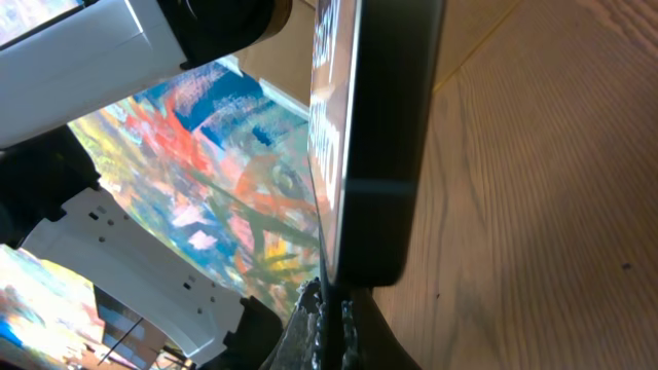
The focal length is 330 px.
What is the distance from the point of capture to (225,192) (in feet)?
3.530

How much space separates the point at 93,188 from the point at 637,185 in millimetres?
436

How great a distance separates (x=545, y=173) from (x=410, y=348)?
0.708 feet

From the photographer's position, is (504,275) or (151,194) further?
(151,194)

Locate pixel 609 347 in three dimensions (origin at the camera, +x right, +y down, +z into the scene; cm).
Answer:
(16.3, 9.5, 19.0)

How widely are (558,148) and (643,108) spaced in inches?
2.57

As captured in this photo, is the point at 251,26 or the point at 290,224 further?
the point at 290,224

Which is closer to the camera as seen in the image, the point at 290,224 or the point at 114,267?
the point at 114,267

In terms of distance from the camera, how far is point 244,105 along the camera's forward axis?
859 mm

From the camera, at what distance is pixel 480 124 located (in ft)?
1.500

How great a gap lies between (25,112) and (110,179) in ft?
3.602

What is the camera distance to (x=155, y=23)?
186 mm

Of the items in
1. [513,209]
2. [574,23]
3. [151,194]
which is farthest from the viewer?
[151,194]

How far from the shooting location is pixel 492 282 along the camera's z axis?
11.48 inches

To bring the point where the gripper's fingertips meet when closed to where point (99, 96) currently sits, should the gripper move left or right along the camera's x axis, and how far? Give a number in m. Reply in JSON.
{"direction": "left", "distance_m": 0.148}

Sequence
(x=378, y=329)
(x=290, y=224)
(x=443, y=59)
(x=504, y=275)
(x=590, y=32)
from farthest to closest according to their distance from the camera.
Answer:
(x=290, y=224) → (x=443, y=59) → (x=590, y=32) → (x=504, y=275) → (x=378, y=329)

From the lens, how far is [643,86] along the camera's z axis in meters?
0.262

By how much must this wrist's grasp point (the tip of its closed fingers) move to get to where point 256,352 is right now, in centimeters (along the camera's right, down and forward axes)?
(-7.0, 13.6, 24.2)

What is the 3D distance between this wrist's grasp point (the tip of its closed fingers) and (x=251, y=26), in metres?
0.156

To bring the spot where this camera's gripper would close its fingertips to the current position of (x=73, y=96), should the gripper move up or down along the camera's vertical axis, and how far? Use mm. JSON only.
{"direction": "up", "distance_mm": 92}

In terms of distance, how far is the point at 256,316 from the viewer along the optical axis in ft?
1.172

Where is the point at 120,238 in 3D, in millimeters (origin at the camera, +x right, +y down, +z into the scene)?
(-185, 50, 299)

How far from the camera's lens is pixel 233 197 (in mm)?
1084

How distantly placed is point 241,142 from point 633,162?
841 mm

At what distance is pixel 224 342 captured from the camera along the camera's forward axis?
324 mm

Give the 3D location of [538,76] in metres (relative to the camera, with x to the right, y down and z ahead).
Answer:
(0.254, -0.128, 0.396)

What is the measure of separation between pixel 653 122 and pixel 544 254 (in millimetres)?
121
